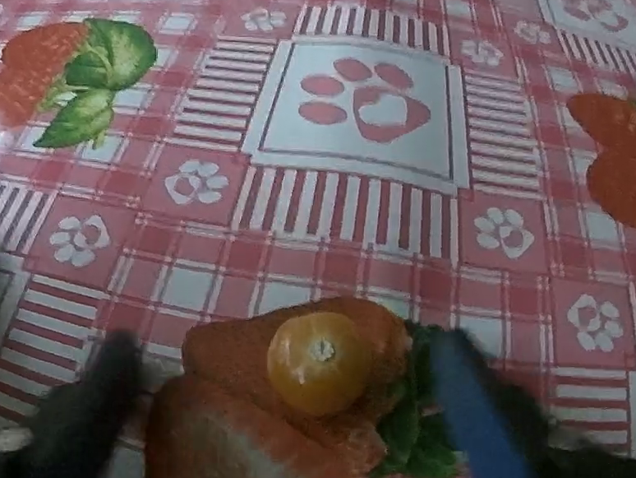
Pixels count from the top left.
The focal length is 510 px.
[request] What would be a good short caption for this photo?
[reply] Small orange fruit on a patterned tablecloth
[request] open gripper how much for the small kumquat-like orange fruit at (320, 364)? Round it.
[reply] approximately 0.02 meters
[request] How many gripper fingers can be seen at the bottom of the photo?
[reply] Two
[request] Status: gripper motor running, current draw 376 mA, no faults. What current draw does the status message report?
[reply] 376 mA
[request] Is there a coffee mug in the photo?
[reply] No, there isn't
